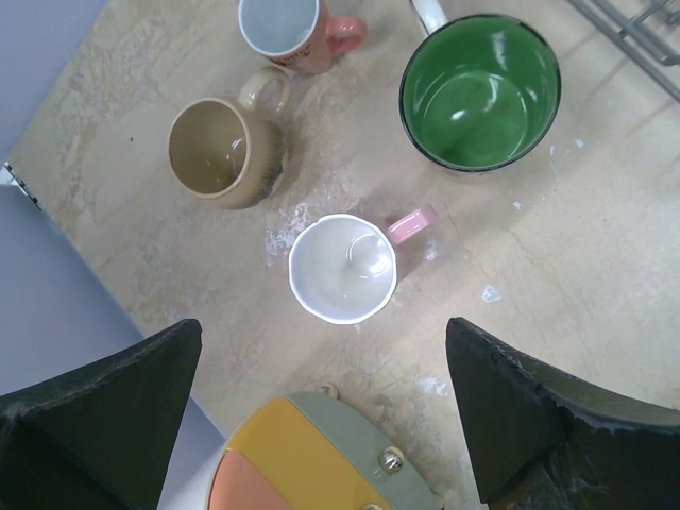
With respect to the tan cup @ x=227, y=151, does a leftward slide of the gripper in the camera image move it away from it or toward it?
Answer:
Toward it
If I tell someone standing where the camera is to look left of the tan cup to find the cream mug @ x=357, y=254, is that correct advice?
Answer:
No
